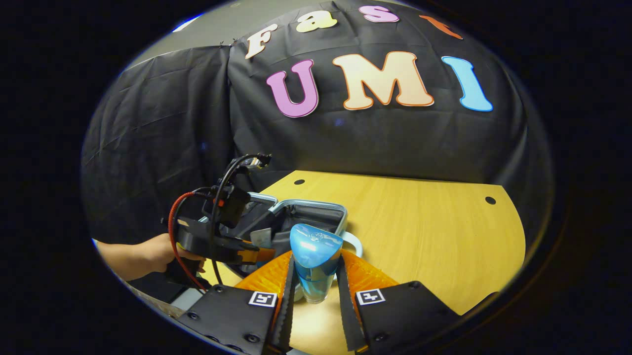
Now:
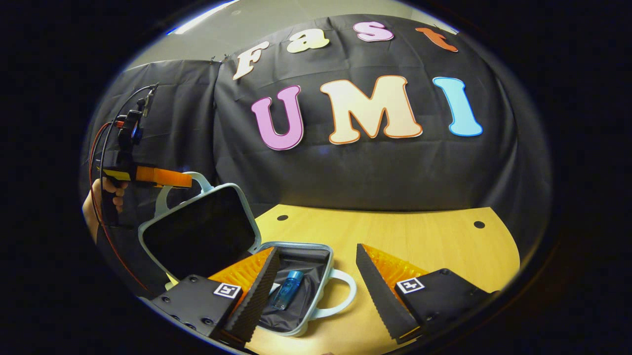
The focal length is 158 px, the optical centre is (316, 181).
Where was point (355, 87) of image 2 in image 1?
[366, 60]
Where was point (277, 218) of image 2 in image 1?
[294, 182]
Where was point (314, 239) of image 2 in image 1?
[329, 200]
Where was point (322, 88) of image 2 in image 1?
[334, 61]
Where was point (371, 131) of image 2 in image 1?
[384, 98]
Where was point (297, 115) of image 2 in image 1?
[312, 85]
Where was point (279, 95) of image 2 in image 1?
[293, 69]
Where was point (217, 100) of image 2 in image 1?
[231, 78]
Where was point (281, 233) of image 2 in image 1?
[297, 195]
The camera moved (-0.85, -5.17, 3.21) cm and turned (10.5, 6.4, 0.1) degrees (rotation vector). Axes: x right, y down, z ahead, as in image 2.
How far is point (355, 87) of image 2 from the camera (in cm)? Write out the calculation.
Same point in image 1: (366, 60)
Lens distortion: too large to triangulate
Estimated depth ≈ 55.4 cm
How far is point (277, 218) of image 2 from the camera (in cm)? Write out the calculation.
Same point in image 1: (294, 182)
Lens distortion: small
Corrected for the turn = (294, 182) rotated by (-10.5, -6.4, -0.1) degrees = (275, 212)
Shift in y = 212 − 218 = -6 px, too small to triangulate
Estimated depth ≈ 75.5 cm
